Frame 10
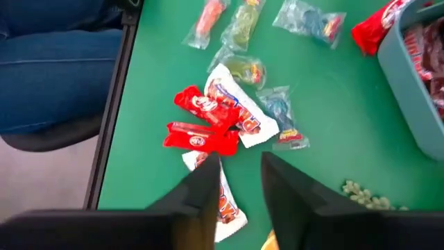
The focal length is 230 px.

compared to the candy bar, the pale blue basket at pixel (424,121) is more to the right in this shot.
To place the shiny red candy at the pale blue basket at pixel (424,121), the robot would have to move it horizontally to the right in the image.
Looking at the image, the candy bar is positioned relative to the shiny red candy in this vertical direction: down.
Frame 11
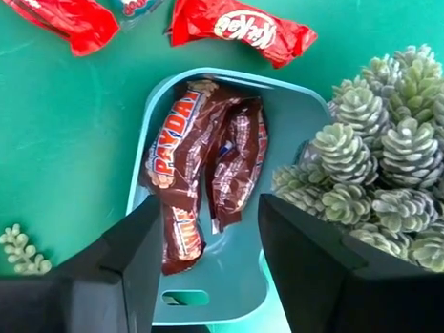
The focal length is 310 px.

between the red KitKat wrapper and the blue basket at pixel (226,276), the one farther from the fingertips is the blue basket.
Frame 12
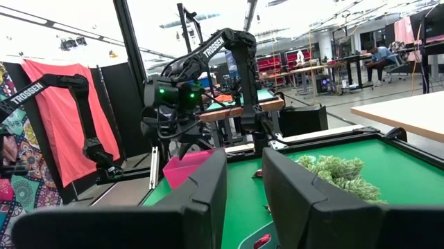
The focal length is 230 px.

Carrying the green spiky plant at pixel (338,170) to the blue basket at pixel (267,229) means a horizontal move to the left in the frame.
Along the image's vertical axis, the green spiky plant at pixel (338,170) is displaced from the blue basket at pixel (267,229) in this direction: up.
